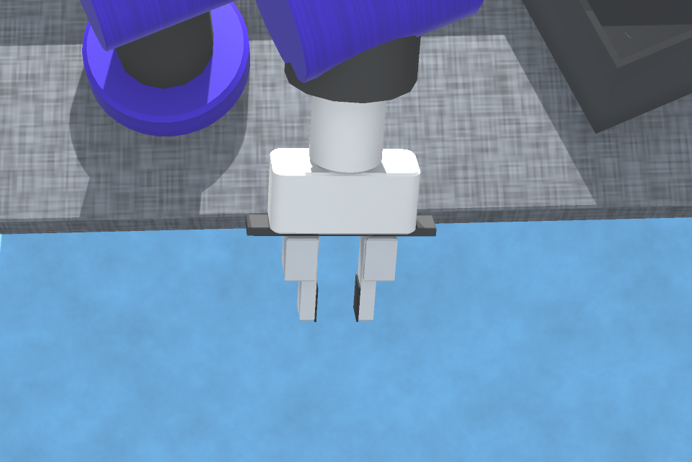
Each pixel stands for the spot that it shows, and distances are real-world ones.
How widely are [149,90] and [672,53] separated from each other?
0.41 metres

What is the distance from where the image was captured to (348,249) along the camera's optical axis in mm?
2160

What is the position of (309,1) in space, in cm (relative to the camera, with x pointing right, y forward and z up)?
(-2.0, 100.1, 12.6)

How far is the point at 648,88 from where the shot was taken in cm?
144.4

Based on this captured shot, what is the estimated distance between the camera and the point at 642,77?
1.42 m

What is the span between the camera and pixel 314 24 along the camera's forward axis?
100.8 centimetres

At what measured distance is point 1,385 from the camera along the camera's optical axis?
2.10 metres

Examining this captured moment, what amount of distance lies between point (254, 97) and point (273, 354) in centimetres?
66.7

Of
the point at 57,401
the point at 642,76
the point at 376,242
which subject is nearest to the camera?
the point at 376,242

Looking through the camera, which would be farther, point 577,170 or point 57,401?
point 57,401

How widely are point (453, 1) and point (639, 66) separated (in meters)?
0.39

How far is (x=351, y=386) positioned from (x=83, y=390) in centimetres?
30.8

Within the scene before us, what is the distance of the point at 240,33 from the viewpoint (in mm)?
1477

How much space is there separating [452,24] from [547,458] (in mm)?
711

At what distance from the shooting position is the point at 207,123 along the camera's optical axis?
1.48 metres

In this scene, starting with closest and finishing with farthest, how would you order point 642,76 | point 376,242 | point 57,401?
point 376,242, point 642,76, point 57,401

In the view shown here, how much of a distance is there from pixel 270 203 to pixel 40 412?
1041 millimetres

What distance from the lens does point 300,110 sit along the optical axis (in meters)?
1.49

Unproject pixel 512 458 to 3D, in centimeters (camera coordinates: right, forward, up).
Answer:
(18.9, 207.0, -25.7)

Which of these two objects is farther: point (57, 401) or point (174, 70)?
point (57, 401)

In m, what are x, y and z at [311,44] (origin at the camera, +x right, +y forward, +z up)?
(-0.019, 1.013, 0.103)

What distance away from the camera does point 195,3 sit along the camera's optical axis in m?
1.33
